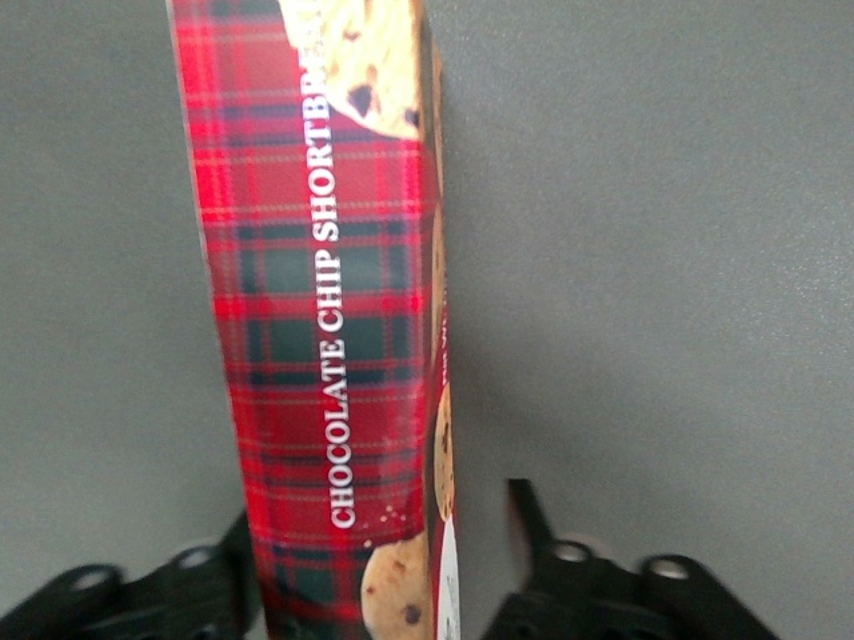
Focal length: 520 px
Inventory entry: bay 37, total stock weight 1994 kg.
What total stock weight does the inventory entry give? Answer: The entry gives a total stock weight of 1994 kg.
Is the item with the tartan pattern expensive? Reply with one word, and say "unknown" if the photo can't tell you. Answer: Unknown
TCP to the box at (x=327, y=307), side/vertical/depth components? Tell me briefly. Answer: Approximately 0.6cm left, 6.7cm up and 6.3cm back.
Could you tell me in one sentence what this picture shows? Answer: A red and dark green tartan box of chocolate chip shortbread sits between two black gripper fingers against a plain grey surface.
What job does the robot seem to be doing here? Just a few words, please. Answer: Picking up or placing a box
